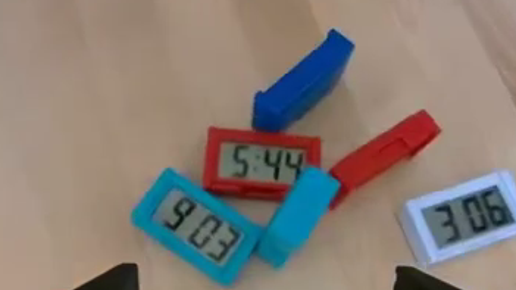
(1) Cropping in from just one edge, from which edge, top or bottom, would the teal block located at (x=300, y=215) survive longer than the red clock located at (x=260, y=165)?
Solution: Top
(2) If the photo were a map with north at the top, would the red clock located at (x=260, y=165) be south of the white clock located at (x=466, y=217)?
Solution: No
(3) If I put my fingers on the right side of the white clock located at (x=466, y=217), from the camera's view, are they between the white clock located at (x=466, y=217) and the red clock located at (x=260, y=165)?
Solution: No
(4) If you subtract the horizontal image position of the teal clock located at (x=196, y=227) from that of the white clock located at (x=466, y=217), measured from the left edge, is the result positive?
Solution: Yes
